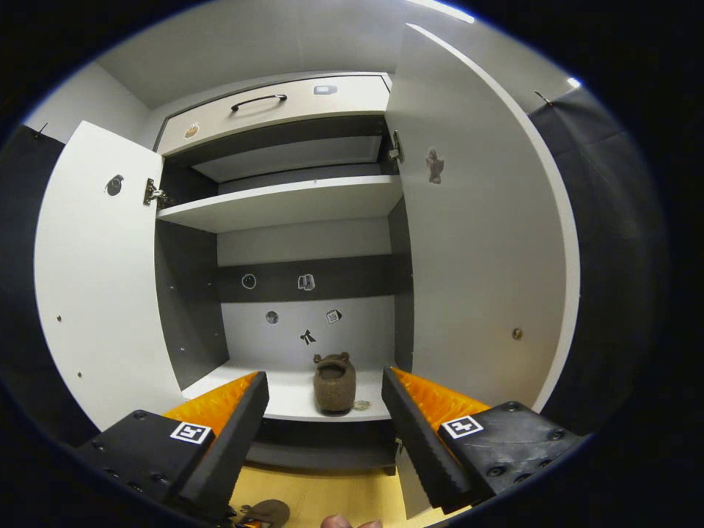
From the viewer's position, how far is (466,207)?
0.167m

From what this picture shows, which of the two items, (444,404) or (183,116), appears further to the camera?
(183,116)

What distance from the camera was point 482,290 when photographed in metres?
0.156

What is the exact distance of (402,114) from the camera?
0.831 ft

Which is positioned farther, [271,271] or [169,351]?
[271,271]

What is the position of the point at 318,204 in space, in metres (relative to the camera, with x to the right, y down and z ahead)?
(-0.063, -0.134, 0.445)

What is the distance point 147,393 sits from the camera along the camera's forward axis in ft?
0.744

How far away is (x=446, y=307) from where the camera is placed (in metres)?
0.222

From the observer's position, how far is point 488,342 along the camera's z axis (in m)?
0.142

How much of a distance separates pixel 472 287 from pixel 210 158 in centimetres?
54.6

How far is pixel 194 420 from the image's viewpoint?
6.3 centimetres

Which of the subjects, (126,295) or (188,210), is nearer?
(126,295)

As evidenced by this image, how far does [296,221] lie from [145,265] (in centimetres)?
37.7

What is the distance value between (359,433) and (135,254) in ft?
2.258

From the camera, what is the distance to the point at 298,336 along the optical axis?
61.4 cm

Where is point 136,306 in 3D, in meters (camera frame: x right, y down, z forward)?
(-0.364, 0.082, 0.266)

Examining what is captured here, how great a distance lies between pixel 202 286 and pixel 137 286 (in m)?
0.240

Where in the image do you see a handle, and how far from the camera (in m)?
(260,99), 0.316 m
